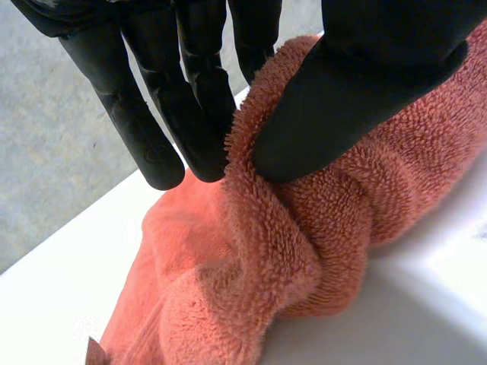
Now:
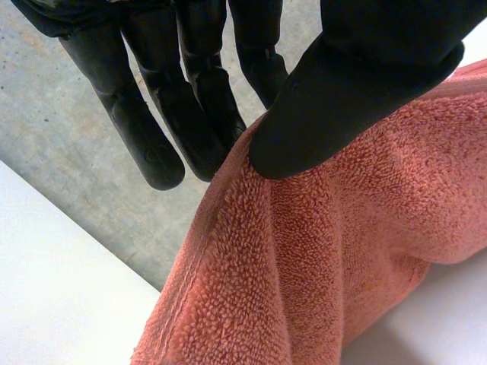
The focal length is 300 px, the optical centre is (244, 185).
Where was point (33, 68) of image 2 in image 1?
out of view
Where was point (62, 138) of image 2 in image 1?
out of view
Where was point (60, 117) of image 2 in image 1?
out of view
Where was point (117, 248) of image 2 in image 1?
out of view
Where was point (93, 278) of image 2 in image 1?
out of view
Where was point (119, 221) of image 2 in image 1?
out of view
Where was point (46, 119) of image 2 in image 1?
out of view
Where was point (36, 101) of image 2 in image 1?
out of view
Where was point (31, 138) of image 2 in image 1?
out of view
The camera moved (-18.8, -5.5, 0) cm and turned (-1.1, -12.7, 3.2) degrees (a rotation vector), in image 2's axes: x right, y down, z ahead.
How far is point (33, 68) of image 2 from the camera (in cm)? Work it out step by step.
Same point in image 1: out of view, so can't triangulate
Depth ~ 58.1 cm
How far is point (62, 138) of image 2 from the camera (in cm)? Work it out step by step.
Same point in image 1: out of view, so can't triangulate
Depth ~ 62.1 cm
